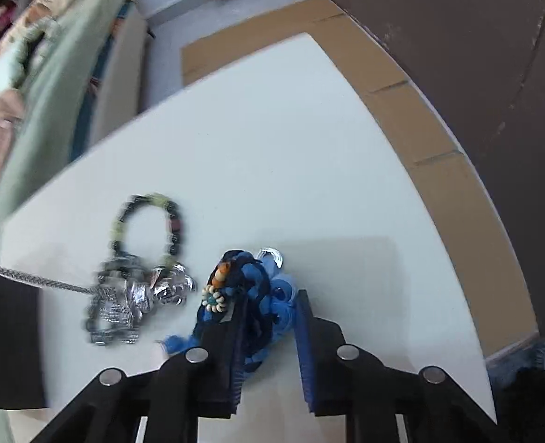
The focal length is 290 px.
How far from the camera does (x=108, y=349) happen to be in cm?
15.7

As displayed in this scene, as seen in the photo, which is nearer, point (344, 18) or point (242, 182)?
point (242, 182)

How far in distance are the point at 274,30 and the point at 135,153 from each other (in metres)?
1.002

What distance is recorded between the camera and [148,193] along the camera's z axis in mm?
190

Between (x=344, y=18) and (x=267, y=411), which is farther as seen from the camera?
(x=344, y=18)

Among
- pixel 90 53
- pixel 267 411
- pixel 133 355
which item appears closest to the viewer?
pixel 267 411

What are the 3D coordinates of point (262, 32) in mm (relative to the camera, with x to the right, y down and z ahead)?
(-38, -739, 949)

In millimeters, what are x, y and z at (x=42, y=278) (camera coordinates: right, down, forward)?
(-216, 52, 201)

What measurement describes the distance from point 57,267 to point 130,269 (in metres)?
0.103

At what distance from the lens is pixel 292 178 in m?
0.158

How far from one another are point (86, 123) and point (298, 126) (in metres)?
0.643

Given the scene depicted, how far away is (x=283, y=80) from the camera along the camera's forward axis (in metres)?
0.187

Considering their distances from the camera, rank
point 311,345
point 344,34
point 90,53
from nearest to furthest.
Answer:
point 311,345 < point 90,53 < point 344,34

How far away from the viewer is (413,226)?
12.7cm

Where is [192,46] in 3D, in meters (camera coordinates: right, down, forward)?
(-0.351, -0.779, 1.064)

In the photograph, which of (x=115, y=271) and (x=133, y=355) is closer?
(x=133, y=355)

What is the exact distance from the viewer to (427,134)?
0.611m

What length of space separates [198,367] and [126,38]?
4.145 feet

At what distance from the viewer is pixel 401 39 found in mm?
617

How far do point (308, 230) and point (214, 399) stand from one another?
97mm

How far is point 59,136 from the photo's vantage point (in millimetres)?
444

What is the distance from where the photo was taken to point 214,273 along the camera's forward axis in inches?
4.78

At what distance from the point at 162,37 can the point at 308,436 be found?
1.651 metres
